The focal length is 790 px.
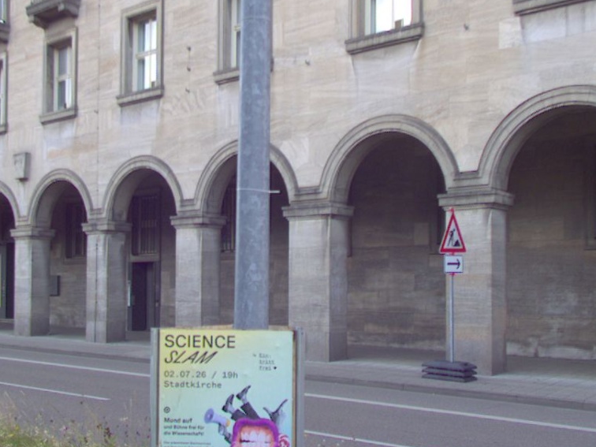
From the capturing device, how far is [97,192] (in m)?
21.7

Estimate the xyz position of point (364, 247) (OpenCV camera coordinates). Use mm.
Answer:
(1664, 624, 20498)

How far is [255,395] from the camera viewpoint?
12.4 metres

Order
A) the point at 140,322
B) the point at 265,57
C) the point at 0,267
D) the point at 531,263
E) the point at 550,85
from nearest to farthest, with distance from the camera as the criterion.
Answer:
1. the point at 265,57
2. the point at 550,85
3. the point at 531,263
4. the point at 140,322
5. the point at 0,267

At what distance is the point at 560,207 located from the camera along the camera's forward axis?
17622 mm

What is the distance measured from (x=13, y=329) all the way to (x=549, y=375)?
1963 centimetres

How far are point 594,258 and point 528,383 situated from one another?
4510 mm

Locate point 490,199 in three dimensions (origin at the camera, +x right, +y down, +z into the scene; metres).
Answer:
(3.48, -0.42, 14.82)

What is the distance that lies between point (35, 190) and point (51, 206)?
728 mm

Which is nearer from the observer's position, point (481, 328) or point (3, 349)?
point (481, 328)

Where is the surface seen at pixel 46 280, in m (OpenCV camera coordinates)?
(-7.88, 1.71, 23.91)

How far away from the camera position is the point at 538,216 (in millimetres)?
17902

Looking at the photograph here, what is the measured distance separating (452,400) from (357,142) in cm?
607

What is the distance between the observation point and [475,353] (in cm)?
1485

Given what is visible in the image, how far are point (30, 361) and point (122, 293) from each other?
4.31 meters

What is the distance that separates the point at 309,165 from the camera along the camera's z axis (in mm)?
17381

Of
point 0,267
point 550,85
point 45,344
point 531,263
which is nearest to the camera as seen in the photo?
point 550,85

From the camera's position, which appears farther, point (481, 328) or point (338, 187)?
point (338, 187)

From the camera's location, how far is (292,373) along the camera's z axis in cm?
1525

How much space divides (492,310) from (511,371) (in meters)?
1.50

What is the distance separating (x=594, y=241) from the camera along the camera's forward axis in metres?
17.2

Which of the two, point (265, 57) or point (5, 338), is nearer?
point (265, 57)

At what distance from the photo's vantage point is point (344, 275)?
56.9 feet
